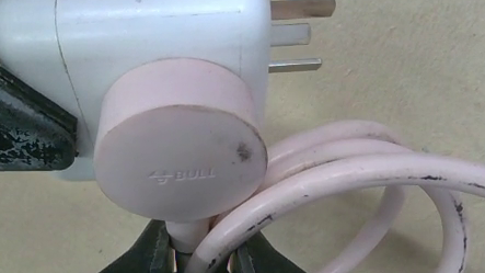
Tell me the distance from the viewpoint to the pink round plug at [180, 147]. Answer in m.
0.09 m.
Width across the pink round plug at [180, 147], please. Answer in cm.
3 cm.
